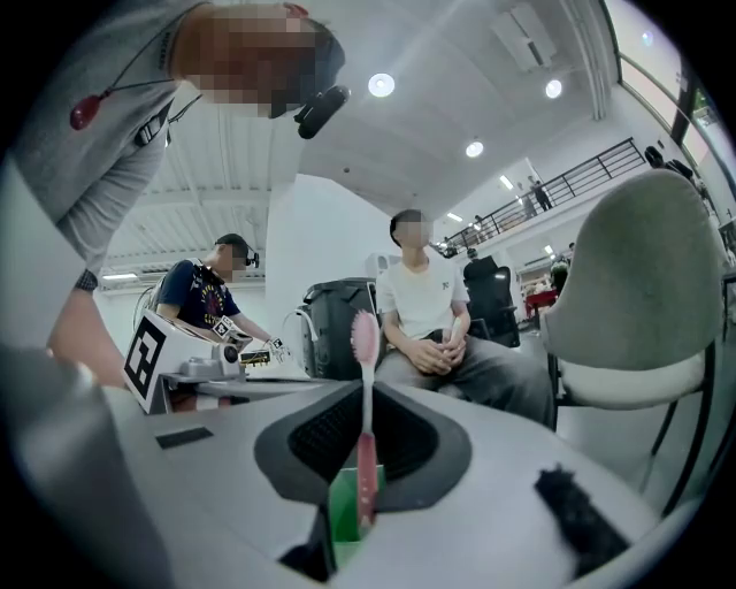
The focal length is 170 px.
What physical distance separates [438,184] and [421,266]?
6.929 metres

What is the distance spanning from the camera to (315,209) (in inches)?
103.72

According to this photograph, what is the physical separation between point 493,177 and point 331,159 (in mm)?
5266

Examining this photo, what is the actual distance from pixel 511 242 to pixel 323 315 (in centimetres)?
585.2

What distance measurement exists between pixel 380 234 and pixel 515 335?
2.757m

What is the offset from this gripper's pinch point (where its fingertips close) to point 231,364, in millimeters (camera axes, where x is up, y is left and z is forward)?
(-22, 140, 43)

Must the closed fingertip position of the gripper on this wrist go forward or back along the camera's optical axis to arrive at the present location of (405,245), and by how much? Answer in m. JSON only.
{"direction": "forward", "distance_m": 0.728}

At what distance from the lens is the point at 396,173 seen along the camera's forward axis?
16.855 feet

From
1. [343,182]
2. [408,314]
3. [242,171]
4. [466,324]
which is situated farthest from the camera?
[343,182]

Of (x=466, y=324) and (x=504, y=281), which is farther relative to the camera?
(x=504, y=281)

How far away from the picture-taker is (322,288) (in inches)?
44.35

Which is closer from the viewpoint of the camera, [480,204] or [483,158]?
[483,158]

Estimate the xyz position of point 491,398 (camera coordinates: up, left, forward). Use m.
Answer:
(-0.231, -0.268, 0.299)

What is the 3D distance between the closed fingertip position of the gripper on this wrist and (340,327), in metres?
1.014

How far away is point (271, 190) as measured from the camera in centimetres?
155.3

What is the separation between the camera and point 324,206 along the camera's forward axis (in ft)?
9.027

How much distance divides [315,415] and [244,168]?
247.0cm

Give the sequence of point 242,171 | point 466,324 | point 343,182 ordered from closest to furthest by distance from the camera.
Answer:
1. point 466,324
2. point 242,171
3. point 343,182

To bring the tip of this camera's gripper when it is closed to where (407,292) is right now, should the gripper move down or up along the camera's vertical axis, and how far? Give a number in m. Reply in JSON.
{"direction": "up", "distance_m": 0.057}

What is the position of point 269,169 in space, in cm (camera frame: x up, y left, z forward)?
(144.1, 115.8, 159.6)

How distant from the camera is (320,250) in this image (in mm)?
2498

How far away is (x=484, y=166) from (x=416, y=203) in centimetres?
296.4

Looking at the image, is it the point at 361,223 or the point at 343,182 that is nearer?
the point at 361,223

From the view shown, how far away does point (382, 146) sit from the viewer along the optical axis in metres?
4.060

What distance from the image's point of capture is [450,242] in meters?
6.633

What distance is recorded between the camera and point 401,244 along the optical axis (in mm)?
851

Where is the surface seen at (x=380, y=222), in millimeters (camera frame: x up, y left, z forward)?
(1415, -213, 3298)
